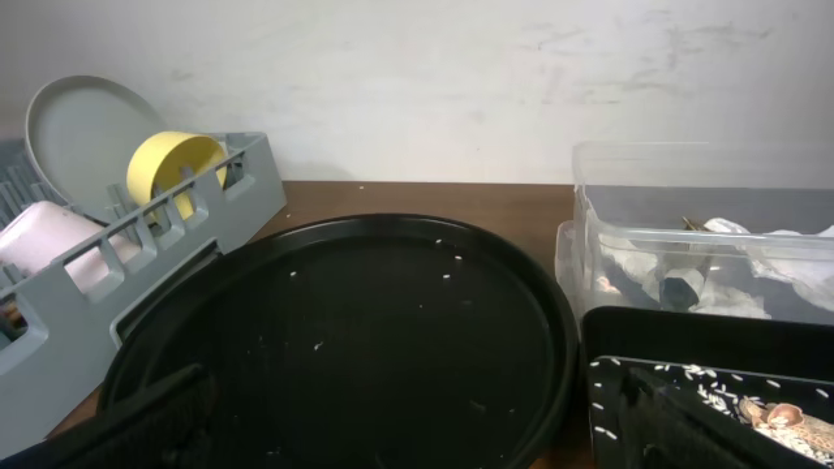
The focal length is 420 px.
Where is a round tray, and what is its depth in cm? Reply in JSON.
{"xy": [352, 325], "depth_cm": 36.6}
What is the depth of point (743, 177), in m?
0.539
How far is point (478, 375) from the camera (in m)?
0.305
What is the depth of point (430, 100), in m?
0.583
